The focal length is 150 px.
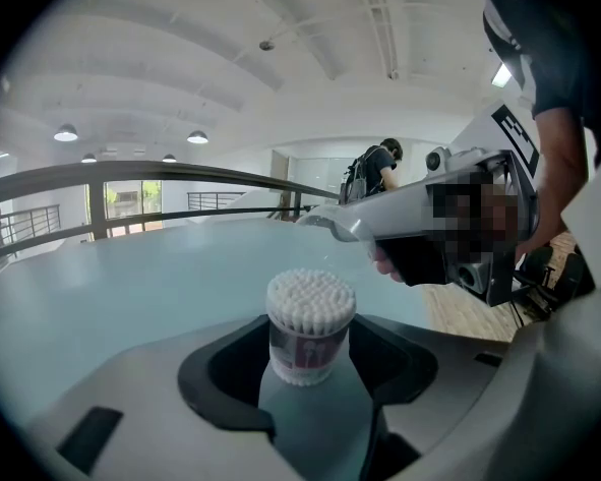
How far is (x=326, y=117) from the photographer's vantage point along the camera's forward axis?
8.417 ft

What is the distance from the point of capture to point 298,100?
2.729 metres

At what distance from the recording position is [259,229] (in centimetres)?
65.3

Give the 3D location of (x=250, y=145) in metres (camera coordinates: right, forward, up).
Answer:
(-1.369, 3.700, 2.561)

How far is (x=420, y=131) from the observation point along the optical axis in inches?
71.59

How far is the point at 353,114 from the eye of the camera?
2303 millimetres

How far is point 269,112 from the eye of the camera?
3.146m

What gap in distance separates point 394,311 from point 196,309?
0.910 ft

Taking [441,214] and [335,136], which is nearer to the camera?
[441,214]

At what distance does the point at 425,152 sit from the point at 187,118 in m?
6.103

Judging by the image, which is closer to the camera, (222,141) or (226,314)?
(226,314)

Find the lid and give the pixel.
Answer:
[323, 218]

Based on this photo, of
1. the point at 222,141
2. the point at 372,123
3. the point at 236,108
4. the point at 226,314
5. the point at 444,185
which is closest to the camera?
the point at 444,185

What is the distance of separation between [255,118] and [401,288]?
4779 millimetres

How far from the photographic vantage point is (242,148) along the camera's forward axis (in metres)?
3.862

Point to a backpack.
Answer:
(360, 183)

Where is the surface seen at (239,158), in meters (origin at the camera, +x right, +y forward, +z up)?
(-1.888, 4.240, 2.523)

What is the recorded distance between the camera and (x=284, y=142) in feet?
10.494

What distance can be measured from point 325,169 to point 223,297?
510.0 centimetres

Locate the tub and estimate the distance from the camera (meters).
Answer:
(309, 328), 0.072 meters
